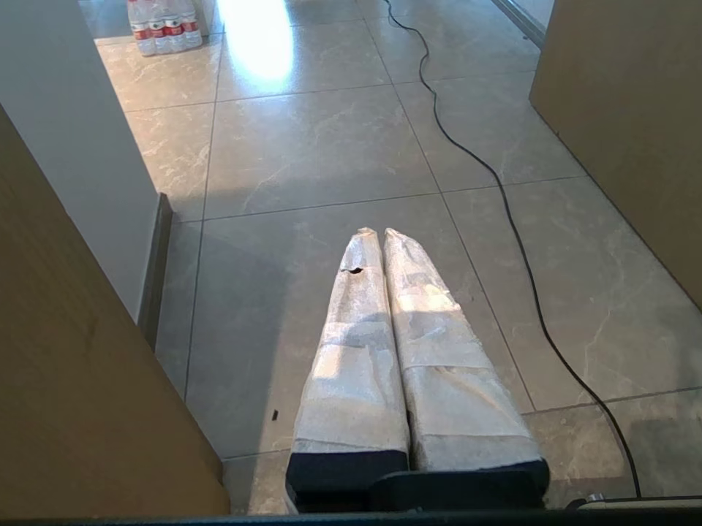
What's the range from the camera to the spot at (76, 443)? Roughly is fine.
32 cm
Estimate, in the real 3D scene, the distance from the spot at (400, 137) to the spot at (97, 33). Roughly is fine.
154 cm
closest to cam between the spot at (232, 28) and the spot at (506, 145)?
the spot at (506, 145)
